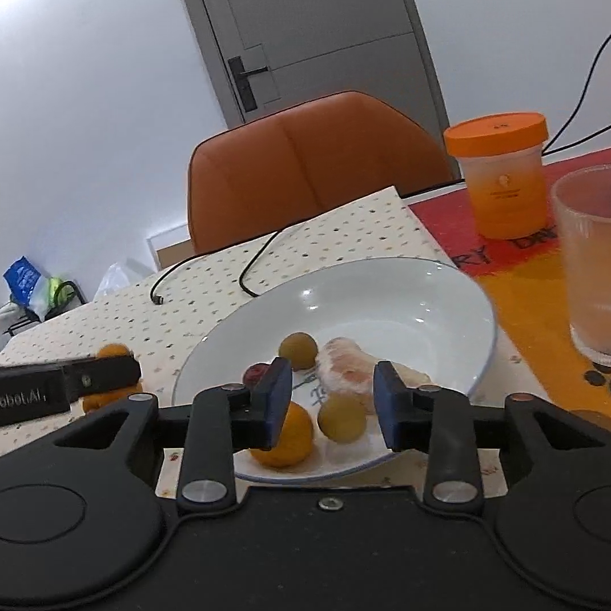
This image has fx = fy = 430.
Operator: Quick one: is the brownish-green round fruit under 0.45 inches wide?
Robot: no
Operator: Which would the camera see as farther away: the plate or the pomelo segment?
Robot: the plate
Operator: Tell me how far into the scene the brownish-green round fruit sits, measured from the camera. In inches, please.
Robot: approx. 8.1 inches
